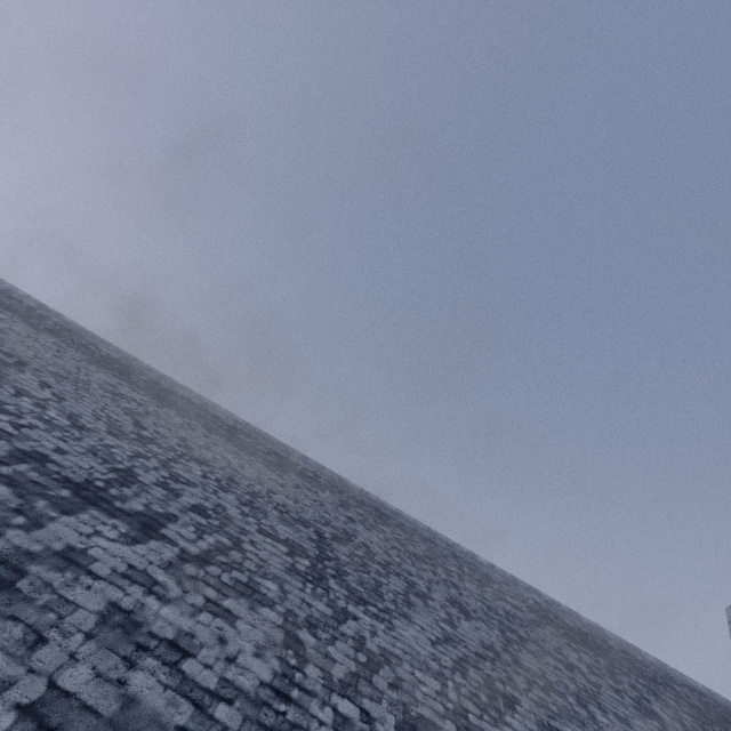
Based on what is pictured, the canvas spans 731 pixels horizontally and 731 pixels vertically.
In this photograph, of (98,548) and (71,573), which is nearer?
(71,573)

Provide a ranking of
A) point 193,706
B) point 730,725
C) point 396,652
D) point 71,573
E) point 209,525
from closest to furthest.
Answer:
point 193,706, point 71,573, point 396,652, point 209,525, point 730,725

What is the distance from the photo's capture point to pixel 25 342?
28.5ft

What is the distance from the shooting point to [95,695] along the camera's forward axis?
3102 mm

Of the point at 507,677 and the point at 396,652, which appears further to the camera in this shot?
the point at 507,677

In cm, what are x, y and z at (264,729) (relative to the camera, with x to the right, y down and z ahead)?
(-97, 348, 350)

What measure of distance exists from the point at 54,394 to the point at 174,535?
431 cm

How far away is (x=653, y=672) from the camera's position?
8.79 metres

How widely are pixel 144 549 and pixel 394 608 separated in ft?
13.2

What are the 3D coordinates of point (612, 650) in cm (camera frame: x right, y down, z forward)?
(595, 686, 880)

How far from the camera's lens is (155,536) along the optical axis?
5.03 m

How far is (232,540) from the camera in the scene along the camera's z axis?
573 cm

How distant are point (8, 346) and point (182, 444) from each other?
4497mm

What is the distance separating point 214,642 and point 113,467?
3.41 m

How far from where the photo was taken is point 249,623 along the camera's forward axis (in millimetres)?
4465

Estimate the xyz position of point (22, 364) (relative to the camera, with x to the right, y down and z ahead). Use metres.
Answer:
(-7.17, -0.01, 7.63)

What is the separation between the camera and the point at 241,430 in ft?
32.7

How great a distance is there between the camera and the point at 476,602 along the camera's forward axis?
7738mm

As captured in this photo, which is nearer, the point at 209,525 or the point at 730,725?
the point at 209,525

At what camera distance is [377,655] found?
16.4ft

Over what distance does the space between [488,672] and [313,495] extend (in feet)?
15.3

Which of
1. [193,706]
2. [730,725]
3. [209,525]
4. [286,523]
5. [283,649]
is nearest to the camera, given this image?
[193,706]

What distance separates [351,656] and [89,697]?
2899 mm
